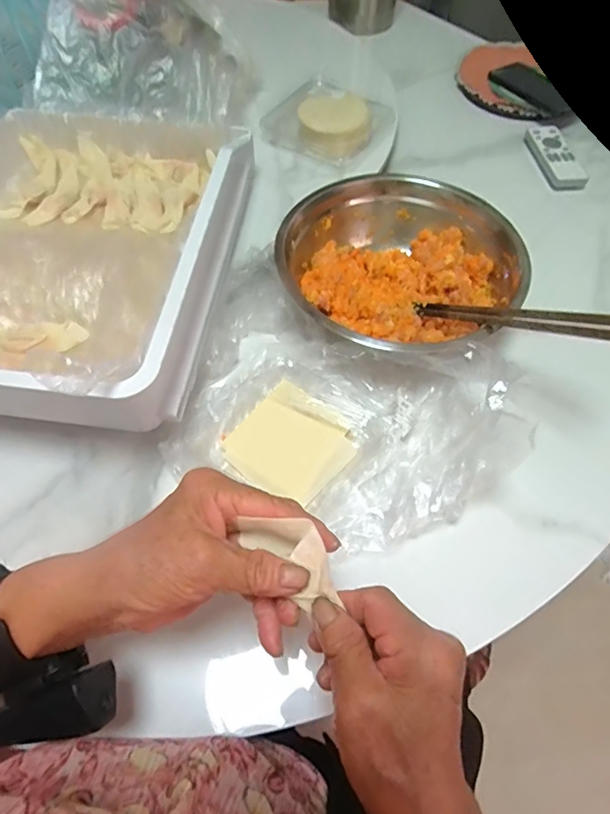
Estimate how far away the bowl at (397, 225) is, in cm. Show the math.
Edges: (275, 263), (530, 263)
Physical size ≈ 25.1 cm
Size in pixels = 530 - 275 = 255 px
Focal length ≈ 490 px
Distance = focal length · physical size / size in pixels = 490 · 25.1 / 255 = 48.2 cm
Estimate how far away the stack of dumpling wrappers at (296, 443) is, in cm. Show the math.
Edges: (322, 402), (246, 482)
Physical size ≈ 9.5 cm
Size in pixels = √((322 - 246)² + (482 - 402)²) = 110 px
Distance = focal length · physical size / size in pixels = 490 · 9.5 / 110 = 42.3 cm
